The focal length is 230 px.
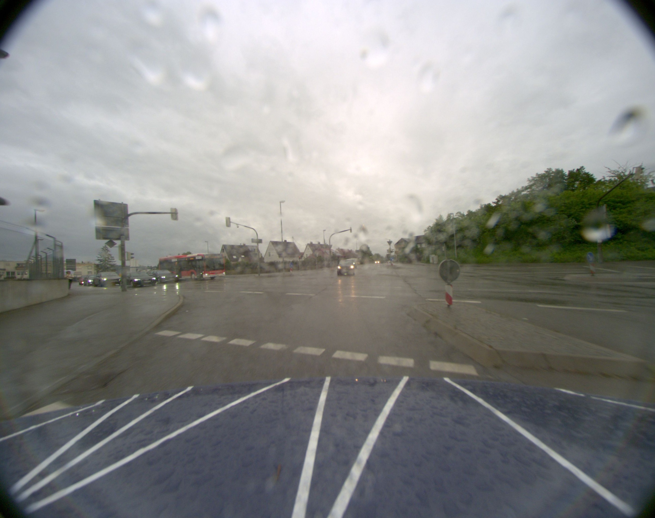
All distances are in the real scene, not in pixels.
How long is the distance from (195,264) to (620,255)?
45.5 meters

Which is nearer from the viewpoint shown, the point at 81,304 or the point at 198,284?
the point at 81,304

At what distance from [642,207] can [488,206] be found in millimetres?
24569

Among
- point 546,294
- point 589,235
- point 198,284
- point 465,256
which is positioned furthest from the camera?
point 465,256

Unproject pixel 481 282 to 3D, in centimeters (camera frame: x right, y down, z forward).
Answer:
(875, 118, 1315)

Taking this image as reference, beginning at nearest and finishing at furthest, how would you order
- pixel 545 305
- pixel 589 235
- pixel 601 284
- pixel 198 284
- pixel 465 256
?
1. pixel 545 305
2. pixel 601 284
3. pixel 198 284
4. pixel 589 235
5. pixel 465 256

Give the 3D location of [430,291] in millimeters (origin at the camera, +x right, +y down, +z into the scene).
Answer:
(4678, 1395, 10622)

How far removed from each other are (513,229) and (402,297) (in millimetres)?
30542

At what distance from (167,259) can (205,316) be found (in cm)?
2876

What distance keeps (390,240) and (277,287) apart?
25497 millimetres

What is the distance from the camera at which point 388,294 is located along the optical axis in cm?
1004

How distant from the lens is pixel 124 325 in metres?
6.12

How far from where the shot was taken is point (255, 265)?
46875 mm

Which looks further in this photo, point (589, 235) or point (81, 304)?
point (589, 235)

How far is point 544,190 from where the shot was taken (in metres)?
35.2

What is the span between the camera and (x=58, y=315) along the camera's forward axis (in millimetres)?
7531

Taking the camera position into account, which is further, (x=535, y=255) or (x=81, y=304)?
(x=535, y=255)

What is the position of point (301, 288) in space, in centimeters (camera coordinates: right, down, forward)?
(-157, 154, 1303)

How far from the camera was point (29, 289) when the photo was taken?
28.6ft

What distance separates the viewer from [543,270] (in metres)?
18.6

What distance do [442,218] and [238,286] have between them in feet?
143

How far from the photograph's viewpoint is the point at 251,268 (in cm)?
4684

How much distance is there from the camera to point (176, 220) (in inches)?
766
